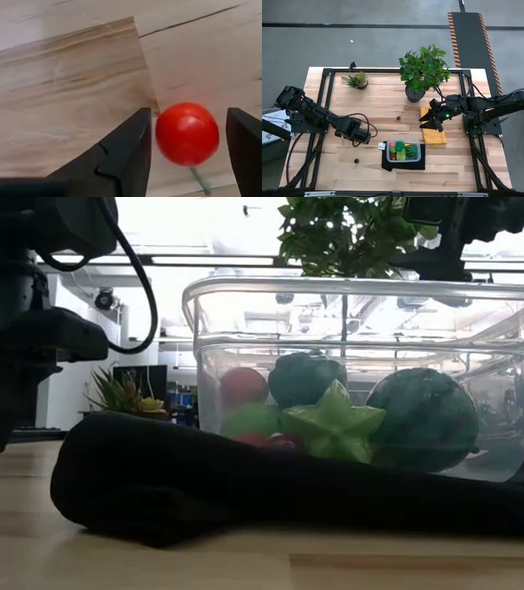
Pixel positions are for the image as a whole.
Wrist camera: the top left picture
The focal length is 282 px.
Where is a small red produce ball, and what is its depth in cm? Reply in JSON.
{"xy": [186, 134], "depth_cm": 10.7}
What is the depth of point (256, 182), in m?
0.080
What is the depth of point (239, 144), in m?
0.092
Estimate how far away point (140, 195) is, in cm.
8.4
